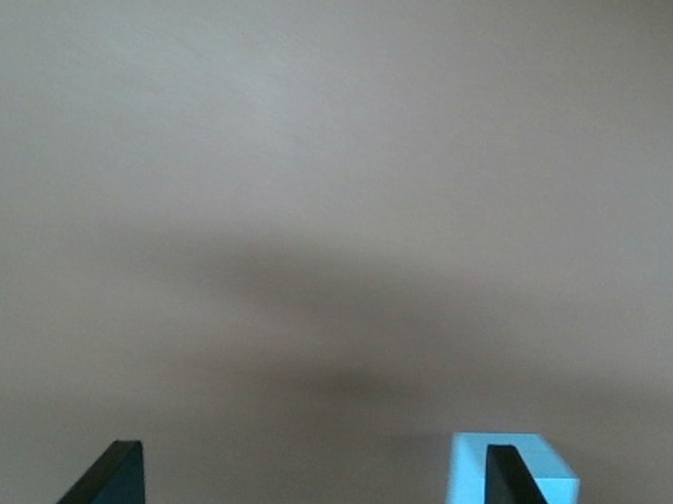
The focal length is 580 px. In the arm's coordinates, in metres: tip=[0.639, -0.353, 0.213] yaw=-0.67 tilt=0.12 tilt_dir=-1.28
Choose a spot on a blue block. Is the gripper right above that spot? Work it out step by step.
Blue block: at (555, 479)
Where the gripper would land: (304, 279)
Gap right in the image ≈ 0.150 m
Gap up in the image ≈ -0.120 m
Image right, in the arm's axes = (cos(yaw), sin(yaw)) = (cos(-0.67), sin(-0.67)) = (0.784, -0.621)
Image up, in the arm's axes = (-sin(yaw), cos(yaw)) = (0.621, 0.784)
Move = gap right × image right + gap up × image up = 0.150 × (0.784, -0.621) + (-0.120) × (0.621, 0.784) = (0.043, -0.187) m
Goal = tip + move = (0.639, -0.353) + (0.043, -0.187) = (0.682, -0.540) m
Length of the move = √(0.043² + (-0.187)²) = 0.192 m
Lined up (within 0.02 m)? 0.192 ≥ 0.02, so no
